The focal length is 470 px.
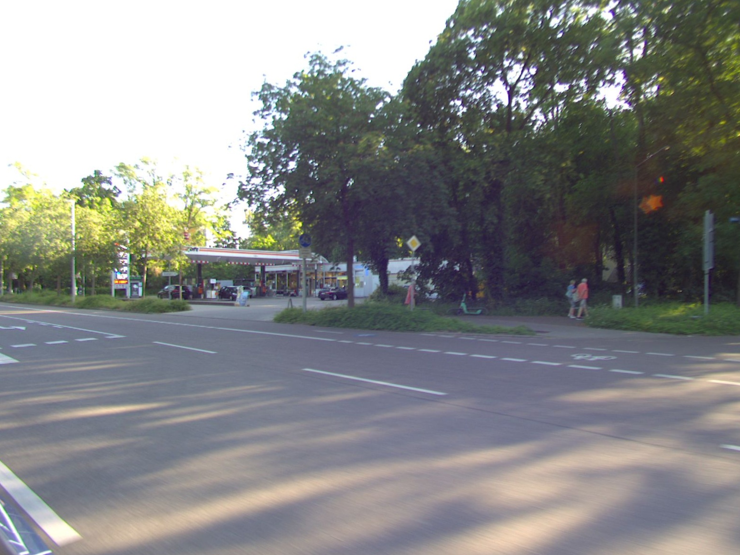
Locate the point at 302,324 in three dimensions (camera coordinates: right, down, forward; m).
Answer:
(-2.65, 1.81, 18.63)

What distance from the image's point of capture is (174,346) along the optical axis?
11.3m

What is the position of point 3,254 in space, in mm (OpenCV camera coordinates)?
(-38021, -2261, 50010)

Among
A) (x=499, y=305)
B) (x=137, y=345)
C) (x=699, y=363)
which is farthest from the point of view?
(x=499, y=305)

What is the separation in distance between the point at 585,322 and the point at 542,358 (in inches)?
402

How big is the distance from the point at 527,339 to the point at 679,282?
2150cm

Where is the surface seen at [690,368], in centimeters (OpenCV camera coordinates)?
(556, 154, 811)

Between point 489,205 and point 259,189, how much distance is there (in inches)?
456

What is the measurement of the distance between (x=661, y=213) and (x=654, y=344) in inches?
665

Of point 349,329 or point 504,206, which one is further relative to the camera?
point 504,206

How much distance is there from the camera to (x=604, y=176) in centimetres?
2916

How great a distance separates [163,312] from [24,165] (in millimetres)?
60819

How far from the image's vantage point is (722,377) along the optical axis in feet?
24.1

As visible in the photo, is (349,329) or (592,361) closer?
(592,361)

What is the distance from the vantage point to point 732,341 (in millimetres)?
12976

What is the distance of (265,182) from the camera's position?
50.8 ft

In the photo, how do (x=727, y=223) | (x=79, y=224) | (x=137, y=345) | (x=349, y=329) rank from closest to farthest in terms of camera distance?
(x=137, y=345), (x=349, y=329), (x=727, y=223), (x=79, y=224)

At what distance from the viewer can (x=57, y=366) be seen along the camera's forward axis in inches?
351

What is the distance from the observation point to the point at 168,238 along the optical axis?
33.0m

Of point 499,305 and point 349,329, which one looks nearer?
point 349,329

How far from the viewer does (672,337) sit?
1416 centimetres

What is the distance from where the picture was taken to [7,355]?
409 inches

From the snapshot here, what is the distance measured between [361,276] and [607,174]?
3025 cm
